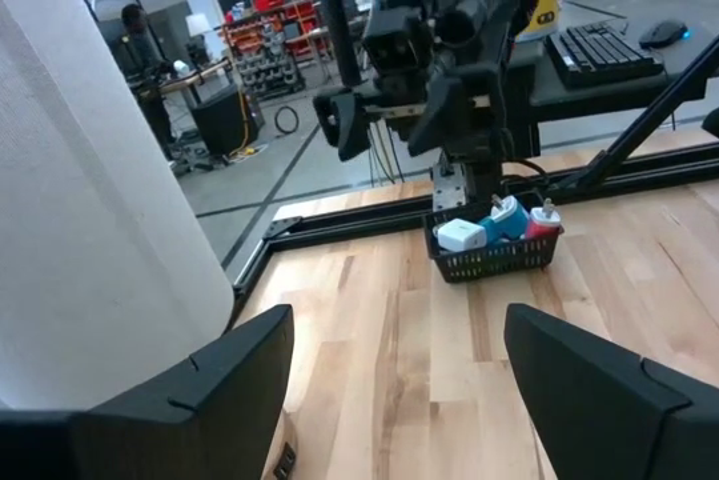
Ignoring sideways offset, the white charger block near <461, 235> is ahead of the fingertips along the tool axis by 384 millimeters.
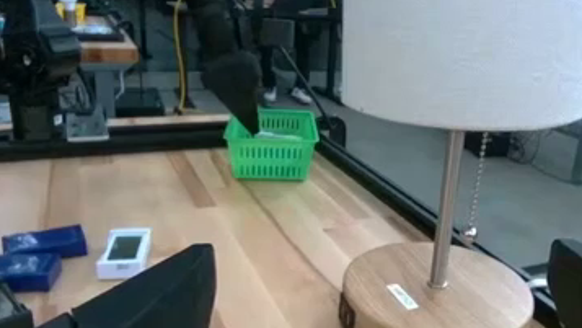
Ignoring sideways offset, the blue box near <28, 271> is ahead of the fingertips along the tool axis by 256 millimeters.
